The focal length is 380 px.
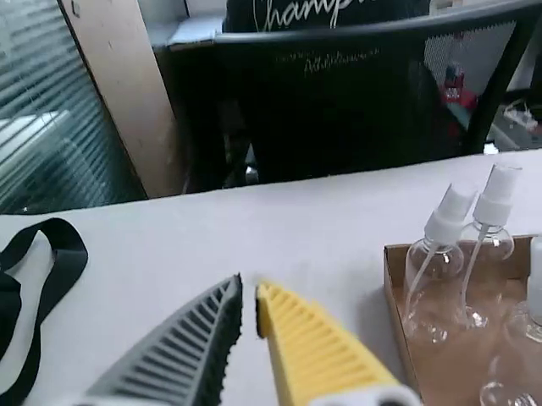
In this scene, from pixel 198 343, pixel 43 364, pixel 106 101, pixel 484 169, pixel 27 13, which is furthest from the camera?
pixel 106 101

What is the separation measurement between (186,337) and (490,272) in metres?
0.337

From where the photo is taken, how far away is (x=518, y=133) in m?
1.884

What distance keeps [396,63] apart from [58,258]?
1.714 ft

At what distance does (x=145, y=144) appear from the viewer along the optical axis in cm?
121.0

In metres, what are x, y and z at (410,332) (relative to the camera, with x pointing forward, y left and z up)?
(0.323, -0.117, -0.108)

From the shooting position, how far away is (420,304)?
0.316 metres

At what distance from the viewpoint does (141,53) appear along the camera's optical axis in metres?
1.217

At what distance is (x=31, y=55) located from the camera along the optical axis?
2.666 feet

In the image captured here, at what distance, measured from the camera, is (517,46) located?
560 mm

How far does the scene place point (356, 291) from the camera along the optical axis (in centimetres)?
37.3

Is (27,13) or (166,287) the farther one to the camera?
(27,13)

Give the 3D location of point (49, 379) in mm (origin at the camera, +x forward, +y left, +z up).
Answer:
(348, 202, -160)

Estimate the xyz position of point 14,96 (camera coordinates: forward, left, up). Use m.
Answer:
(0.772, 0.517, 0.217)

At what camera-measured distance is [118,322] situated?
0.390 meters

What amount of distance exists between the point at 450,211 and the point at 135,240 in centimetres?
38.1

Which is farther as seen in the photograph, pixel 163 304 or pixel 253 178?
pixel 253 178

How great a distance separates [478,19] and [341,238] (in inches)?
13.26

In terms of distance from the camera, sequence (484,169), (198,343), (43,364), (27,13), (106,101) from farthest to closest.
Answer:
1. (106,101)
2. (27,13)
3. (484,169)
4. (43,364)
5. (198,343)

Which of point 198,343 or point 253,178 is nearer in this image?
point 198,343

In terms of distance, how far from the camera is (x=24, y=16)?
0.799 m

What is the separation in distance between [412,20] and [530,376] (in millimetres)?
437

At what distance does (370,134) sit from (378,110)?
5.4cm
